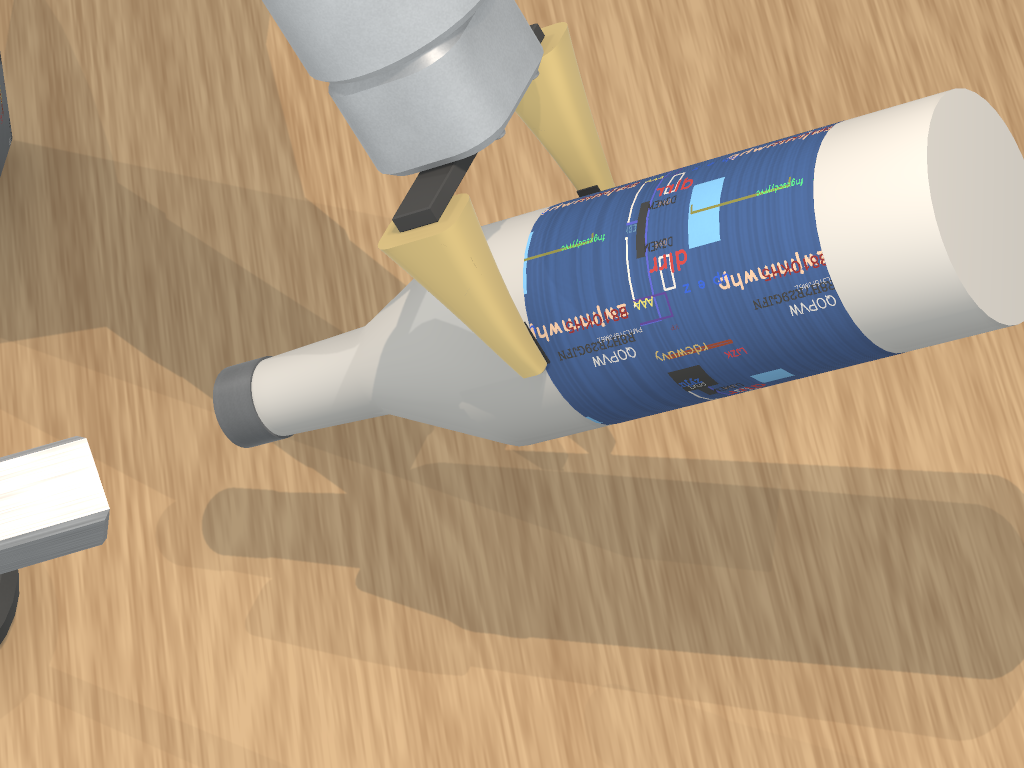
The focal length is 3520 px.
[request] Is the bottle at 692,287 less than 0.5m from the camera? Return JSON.
[reply] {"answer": false}
[request] Is pixel 6,593 less than 3m from the camera? Return JSON.
[reply] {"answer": true}
[request] Is pixel 301,338 less than 2.1m from the camera? Return JSON.
[reply] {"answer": true}
[request] Is pixel 394,84 less than 1.5m from the camera? Return JSON.
[reply] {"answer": true}
